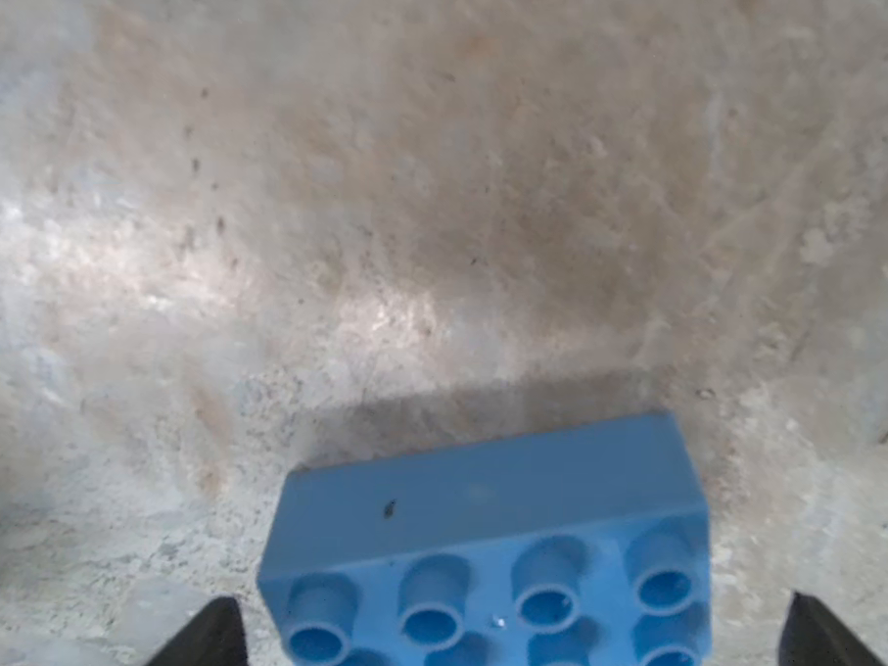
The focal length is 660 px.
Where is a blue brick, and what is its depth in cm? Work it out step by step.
Location: (463, 572)
Edge pixels: (272, 615), (707, 542)
Size in pixels = sqrt((707 - 272)^2 + (615 - 542)^2) = 441 px
Actual size: about 6.2 cm
Distance = focal length * actual size / size in pixels = 660 * 6.2 / 441 = 9.3 cm
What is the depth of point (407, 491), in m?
0.100
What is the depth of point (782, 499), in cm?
11.8
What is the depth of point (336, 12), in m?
0.080
